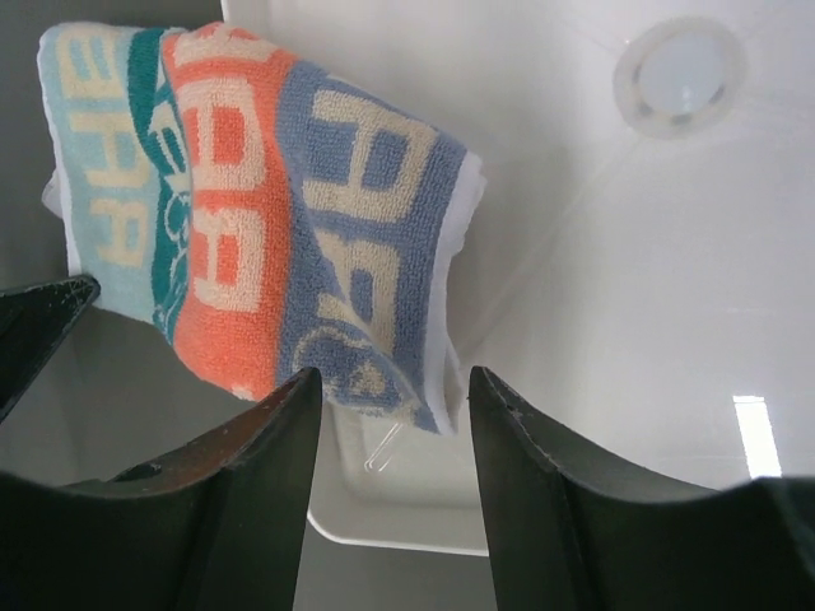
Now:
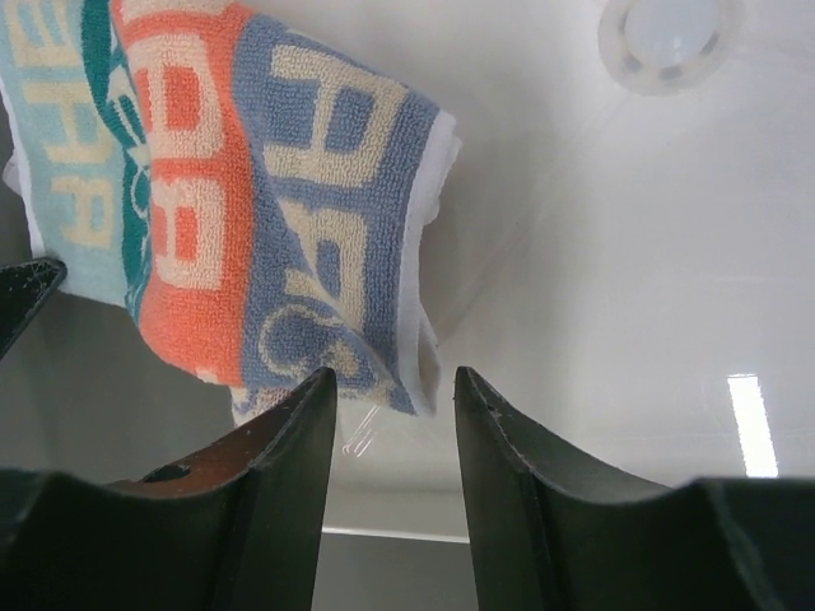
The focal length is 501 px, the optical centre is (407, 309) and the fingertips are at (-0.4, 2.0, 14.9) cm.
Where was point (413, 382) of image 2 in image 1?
[437, 402]
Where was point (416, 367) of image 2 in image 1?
[441, 388]
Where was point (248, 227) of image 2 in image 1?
[286, 254]
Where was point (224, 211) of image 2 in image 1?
[264, 240]
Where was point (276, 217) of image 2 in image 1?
[312, 245]
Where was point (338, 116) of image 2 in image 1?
[374, 157]
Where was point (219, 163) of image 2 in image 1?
[260, 195]
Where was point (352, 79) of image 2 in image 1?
[387, 123]
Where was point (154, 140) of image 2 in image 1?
[200, 173]
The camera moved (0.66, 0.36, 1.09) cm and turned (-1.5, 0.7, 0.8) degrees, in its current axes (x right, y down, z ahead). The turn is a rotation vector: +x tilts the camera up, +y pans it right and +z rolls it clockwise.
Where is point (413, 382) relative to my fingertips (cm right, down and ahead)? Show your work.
In image 1: (437, 402)
Lens distortion: small
With the camera's turn undone = (437, 402) rotated by (1.5, -0.7, -0.8) degrees = (432, 388)
Shift in x = 432 - 413 = 19 px
Pixels from centre = 432 - 407 = 25 px
Depth = (focal length × move right - pixels from centre × move ahead) / shift = (501 × 0.66 - 25 × 1.09) / 19 = (330.66 - 27.25) / 19 = 303.41 / 19 = 16.0 cm
Right of the camera = (x - centre x) × depth / focal length = (413 - 407) × 16.0 / 501 = 0.2 cm
Down from the camera = (y - centre y) × depth / focal length = (382 - 309) × 16.0 / 501 = 2.3 cm
From the fingertips = (right, down, depth) - fingertips = (0.2, 2.3, 16.0) - (-0.4, 2.0, 14.9) = (0.6, 0.3, 1.1) cm
If I closed now, would that point be between the fingertips? maybe
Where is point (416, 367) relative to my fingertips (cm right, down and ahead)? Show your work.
In image 1: (441, 388)
Lens distortion: small
With the camera's turn undone = (441, 388) rotated by (1.5, -0.7, -0.8) degrees = (436, 374)
Shift in x = 436 - 416 = 20 px
Pixels from centre = 436 - 407 = 29 px
Depth = (focal length × move right - pixels from centre × move ahead) / shift = (501 × 0.66 - 29 × 1.09) / 20 = (330.66 - 31.61) / 20 = 299.05 / 20 = 15.0 cm
Right of the camera = (x - centre x) × depth / focal length = (416 - 407) × 15.0 / 501 = 0.3 cm
Down from the camera = (y - centre y) × depth / focal length = (367 - 309) × 15.0 / 501 = 1.7 cm
From the fingertips = (right, down, depth) - fingertips = (0.3, 1.7, 15.0) - (-0.4, 2.0, 14.9) = (0.7, -0.3, 0.1) cm
If I closed now, would that point be between the fingertips? yes
